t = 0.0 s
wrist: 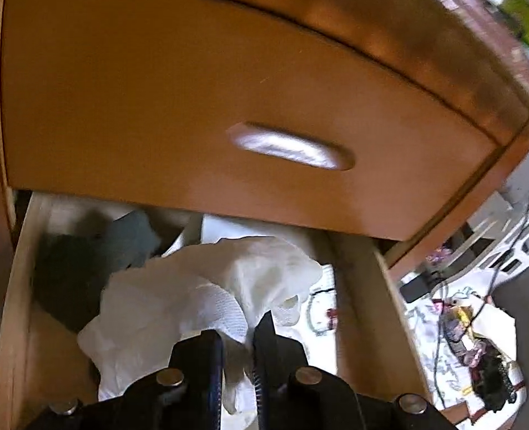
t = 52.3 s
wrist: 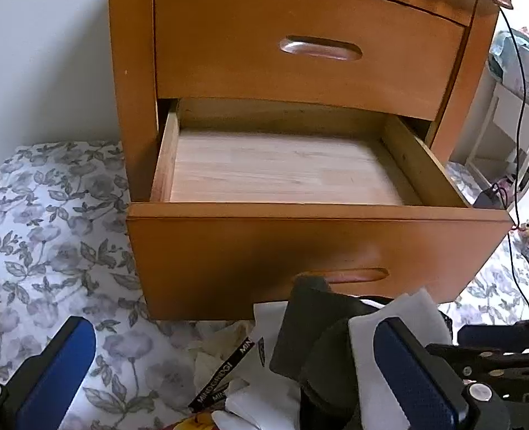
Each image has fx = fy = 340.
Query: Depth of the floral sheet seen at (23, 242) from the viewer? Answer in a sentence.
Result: Relative to the camera, the floral sheet seen at (23, 242) sits at a depth of 510 mm.
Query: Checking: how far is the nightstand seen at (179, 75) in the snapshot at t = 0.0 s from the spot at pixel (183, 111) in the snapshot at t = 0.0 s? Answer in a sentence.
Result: A string stretched from the nightstand seen at (179, 75) in the snapshot at t = 0.0 s to the spot at pixel (183, 111) in the snapshot at t = 0.0 s would measure 23 mm.
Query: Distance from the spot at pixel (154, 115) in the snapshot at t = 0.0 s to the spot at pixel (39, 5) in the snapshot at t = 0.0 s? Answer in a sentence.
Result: The estimated distance from the spot at pixel (154, 115) in the snapshot at t = 0.0 s to the spot at pixel (39, 5) in the snapshot at t = 0.0 s is 91 mm.
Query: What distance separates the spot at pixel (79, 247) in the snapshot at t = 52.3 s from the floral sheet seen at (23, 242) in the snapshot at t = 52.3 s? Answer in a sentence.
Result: As the crow flies, the spot at pixel (79, 247) in the snapshot at t = 52.3 s to the floral sheet seen at (23, 242) in the snapshot at t = 52.3 s is 122 mm.
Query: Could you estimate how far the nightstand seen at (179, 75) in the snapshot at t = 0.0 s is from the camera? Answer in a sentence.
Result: From the lens, the nightstand seen at (179, 75) in the snapshot at t = 0.0 s is about 165 mm away.
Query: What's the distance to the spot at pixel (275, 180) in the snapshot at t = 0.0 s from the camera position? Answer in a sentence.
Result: The spot at pixel (275, 180) in the snapshot at t = 0.0 s has a depth from the camera of 243 mm.
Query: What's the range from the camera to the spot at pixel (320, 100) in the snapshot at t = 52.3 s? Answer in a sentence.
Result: The camera sees the spot at pixel (320, 100) in the snapshot at t = 52.3 s at a depth of 401 mm.
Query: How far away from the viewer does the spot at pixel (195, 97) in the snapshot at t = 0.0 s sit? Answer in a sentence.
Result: The distance from the camera to the spot at pixel (195, 97) in the snapshot at t = 0.0 s comes out to 179 mm.
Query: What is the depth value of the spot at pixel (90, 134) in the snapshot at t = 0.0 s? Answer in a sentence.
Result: The photo places the spot at pixel (90, 134) in the snapshot at t = 0.0 s at a depth of 178 mm.
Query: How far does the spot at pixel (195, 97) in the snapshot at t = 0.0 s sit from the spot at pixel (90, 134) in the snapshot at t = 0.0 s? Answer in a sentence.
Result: distance from the spot at pixel (90, 134) in the snapshot at t = 0.0 s to the spot at pixel (195, 97) in the snapshot at t = 0.0 s is roughly 66 mm
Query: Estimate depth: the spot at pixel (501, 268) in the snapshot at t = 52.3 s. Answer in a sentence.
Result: The estimated depth of the spot at pixel (501, 268) in the snapshot at t = 52.3 s from the camera is 621 mm.
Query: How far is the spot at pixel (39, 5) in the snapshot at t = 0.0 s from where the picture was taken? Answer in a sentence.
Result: Relative to the camera, the spot at pixel (39, 5) in the snapshot at t = 0.0 s sits at a depth of 112 mm.
